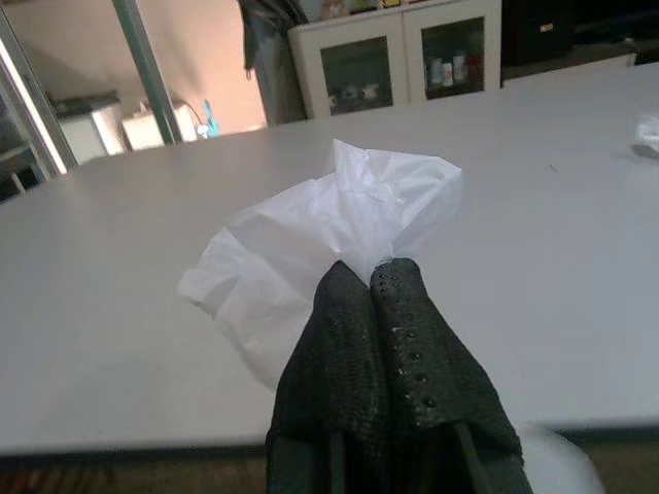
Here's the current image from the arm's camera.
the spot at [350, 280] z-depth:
9 centimeters.
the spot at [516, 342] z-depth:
21 centimeters.
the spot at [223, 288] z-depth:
12 centimeters.
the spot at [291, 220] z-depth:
11 centimeters.
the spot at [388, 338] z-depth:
7 centimeters.
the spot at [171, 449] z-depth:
19 centimeters.
